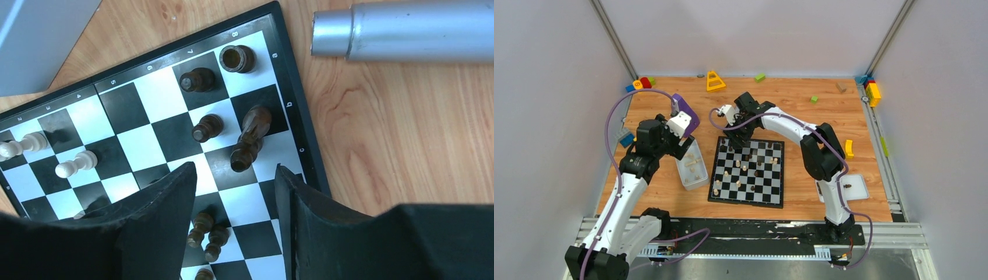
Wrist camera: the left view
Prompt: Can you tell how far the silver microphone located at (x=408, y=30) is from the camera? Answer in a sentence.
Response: Its depth is about 12.5 cm.

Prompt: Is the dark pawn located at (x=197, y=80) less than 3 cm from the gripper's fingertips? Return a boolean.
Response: False

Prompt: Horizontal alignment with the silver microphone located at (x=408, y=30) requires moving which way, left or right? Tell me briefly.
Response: Looks like right.

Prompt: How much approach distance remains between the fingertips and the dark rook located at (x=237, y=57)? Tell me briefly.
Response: Approx. 3.3 cm.

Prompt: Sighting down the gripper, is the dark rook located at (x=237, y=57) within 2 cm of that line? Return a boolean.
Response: False

